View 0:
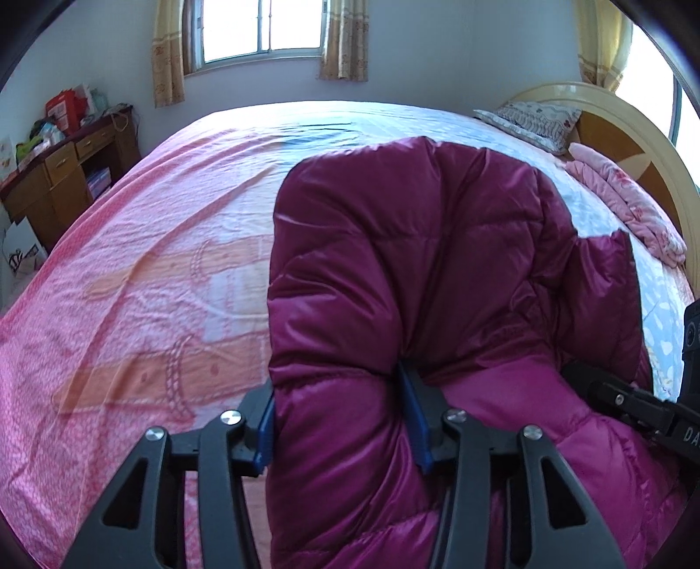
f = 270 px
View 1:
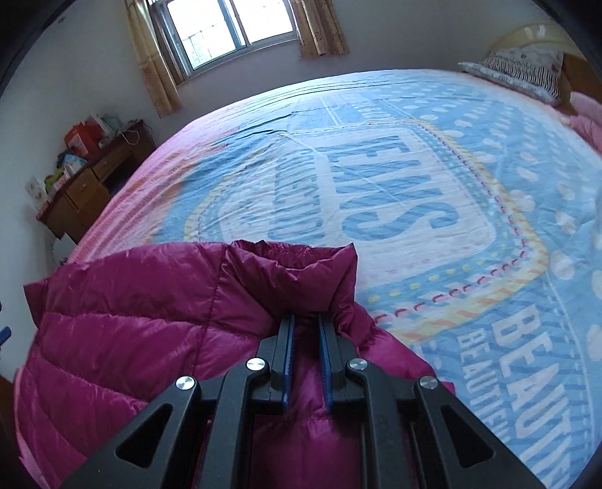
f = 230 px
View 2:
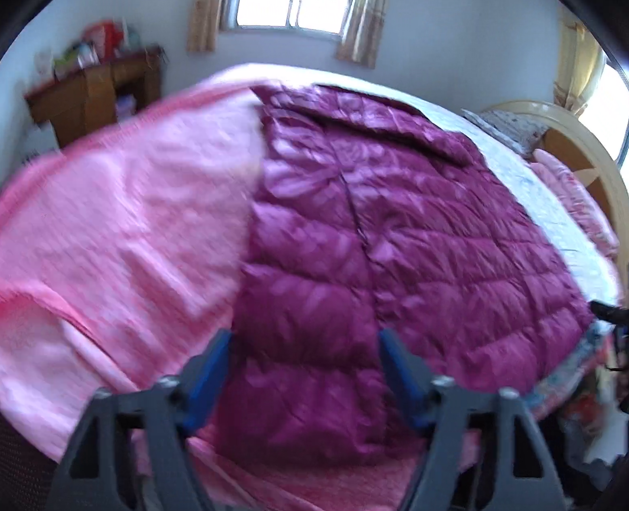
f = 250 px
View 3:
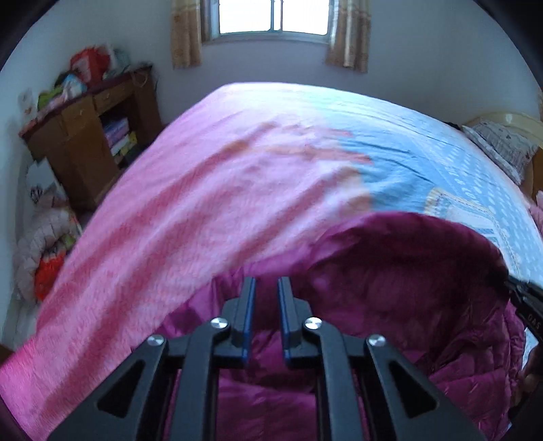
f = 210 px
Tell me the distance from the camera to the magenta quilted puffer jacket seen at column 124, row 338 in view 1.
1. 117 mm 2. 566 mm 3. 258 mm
1
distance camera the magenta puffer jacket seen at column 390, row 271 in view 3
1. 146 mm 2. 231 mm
1
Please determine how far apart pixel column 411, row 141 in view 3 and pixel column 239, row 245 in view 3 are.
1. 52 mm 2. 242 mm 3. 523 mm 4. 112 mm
3
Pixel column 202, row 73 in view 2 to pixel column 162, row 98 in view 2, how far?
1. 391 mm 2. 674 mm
1
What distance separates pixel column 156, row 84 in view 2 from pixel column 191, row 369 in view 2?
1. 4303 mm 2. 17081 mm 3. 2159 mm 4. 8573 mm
3
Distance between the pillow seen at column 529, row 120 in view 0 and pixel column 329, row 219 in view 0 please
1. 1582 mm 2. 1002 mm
1
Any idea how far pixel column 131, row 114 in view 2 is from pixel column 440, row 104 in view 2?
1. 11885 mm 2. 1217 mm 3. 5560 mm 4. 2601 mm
4
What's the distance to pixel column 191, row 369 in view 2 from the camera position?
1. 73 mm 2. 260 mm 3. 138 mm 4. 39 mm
1
